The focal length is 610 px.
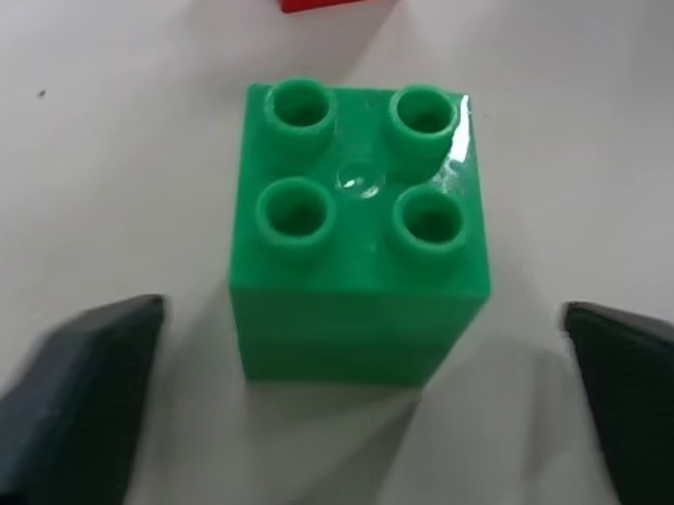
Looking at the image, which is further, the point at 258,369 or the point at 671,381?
the point at 258,369

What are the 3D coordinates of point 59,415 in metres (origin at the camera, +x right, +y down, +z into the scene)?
(-0.029, 0.017, 0.061)

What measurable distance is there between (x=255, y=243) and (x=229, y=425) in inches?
1.58

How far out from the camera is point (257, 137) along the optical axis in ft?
0.285

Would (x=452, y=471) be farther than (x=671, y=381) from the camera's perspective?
Yes

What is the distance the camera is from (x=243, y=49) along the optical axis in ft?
0.497

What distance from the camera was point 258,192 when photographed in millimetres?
82

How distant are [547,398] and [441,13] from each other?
10.2 centimetres

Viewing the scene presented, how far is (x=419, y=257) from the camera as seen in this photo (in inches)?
3.01

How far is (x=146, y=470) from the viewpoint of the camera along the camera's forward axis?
0.319 ft

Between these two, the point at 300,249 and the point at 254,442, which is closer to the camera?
the point at 300,249

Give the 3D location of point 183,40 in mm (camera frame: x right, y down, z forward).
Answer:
(-38, -53, 153)

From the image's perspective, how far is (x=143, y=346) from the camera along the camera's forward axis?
0.282ft

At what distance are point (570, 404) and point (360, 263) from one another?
0.177 feet

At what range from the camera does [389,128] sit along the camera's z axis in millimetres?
84

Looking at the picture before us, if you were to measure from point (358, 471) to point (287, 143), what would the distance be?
5.6 cm

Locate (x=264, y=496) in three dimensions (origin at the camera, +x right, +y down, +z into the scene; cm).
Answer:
(-1.2, 4.0, 9.7)

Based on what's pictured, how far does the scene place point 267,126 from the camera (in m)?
0.084

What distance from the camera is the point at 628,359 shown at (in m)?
0.083

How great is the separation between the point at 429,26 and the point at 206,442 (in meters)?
0.115
